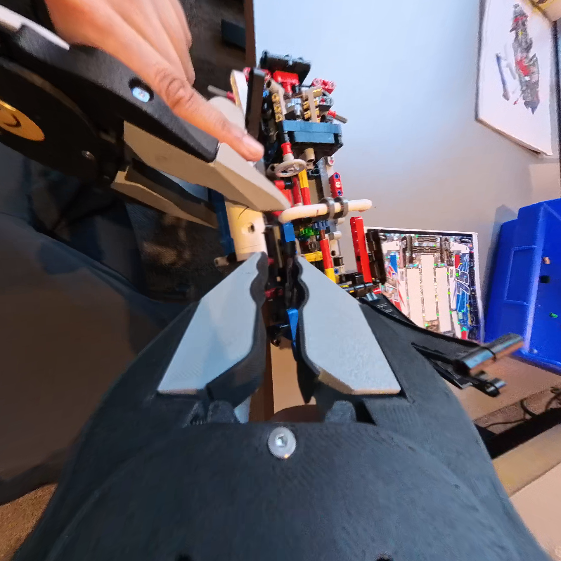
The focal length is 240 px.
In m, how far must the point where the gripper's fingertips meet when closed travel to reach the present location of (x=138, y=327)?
0.218

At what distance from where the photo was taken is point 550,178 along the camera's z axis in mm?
419

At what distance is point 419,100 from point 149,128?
0.344 meters

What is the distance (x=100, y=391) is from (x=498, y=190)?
59.5cm

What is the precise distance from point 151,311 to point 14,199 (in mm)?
179

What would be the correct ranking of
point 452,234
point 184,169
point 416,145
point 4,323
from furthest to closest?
point 452,234, point 416,145, point 4,323, point 184,169

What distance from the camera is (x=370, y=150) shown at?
0.268 meters

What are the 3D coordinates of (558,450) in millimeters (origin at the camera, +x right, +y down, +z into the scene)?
(310, 190, 263)

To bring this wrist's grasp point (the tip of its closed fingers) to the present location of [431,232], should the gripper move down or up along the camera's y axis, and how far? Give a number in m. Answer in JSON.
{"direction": "up", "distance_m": 0.048}

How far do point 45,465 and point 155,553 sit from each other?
0.325 metres

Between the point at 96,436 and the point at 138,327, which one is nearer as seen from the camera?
the point at 96,436

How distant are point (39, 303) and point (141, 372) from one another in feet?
0.858

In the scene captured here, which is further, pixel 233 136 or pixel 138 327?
pixel 138 327

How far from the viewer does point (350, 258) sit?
25.4 cm

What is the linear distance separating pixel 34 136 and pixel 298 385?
23.5 cm

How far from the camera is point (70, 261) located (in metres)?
0.264

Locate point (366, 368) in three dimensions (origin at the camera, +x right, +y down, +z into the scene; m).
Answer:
(0.026, 0.026, 0.070)

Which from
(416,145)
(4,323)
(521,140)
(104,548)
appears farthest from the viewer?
(521,140)

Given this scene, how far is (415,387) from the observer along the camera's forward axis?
2.56 inches

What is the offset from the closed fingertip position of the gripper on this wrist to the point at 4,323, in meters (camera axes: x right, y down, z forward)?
(-0.257, 0.054, 0.067)

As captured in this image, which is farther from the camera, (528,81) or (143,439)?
(528,81)

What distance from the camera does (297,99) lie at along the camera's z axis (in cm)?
19.6

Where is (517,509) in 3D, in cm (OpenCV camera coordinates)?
(21.5, 20.8, 21.4)

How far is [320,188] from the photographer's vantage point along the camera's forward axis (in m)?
0.227

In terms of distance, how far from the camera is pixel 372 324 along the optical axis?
0.086 meters

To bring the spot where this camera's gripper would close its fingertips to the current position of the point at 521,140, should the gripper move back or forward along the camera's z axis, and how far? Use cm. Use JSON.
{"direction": "forward", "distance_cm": 22.4}

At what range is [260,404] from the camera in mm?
229
